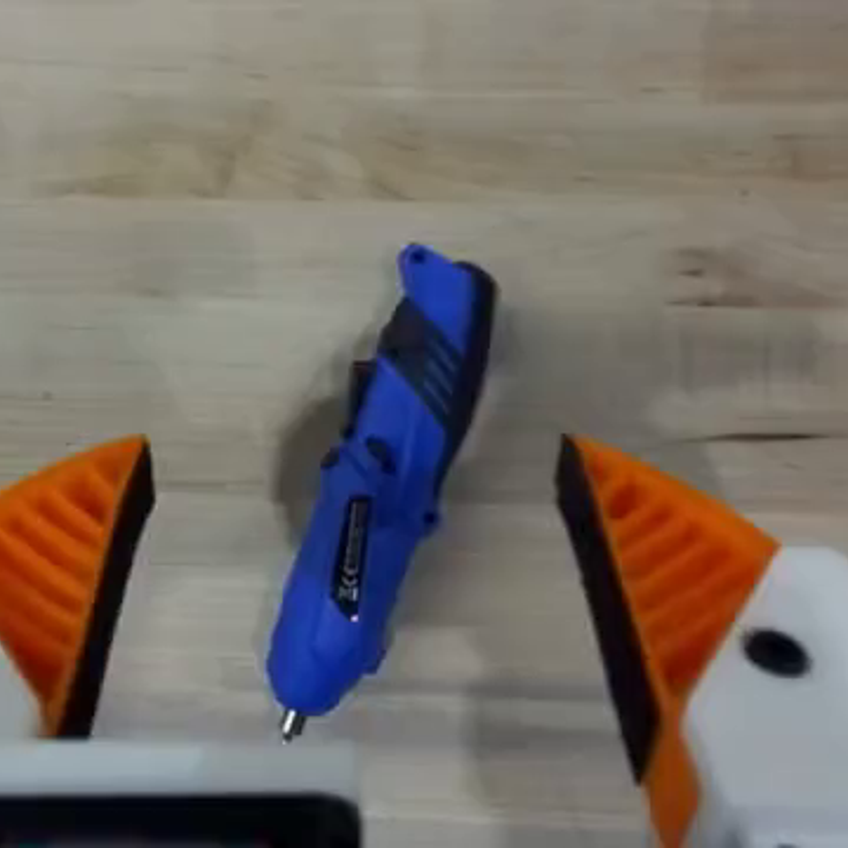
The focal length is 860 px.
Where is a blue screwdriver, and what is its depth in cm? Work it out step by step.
Location: (387, 495)
Endpoints: (321, 479), (435, 519)
Span in the image = sqrt((435 - 321)**2 + (519 - 479)**2) = 121 px
Physical span ~ 5.2 cm
Distance from the camera = focal length * physical span / span in the image = 860 * 5.2 / 121 = 37.0 cm
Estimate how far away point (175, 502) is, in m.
0.401
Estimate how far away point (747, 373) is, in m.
0.389
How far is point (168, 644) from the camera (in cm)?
40.2
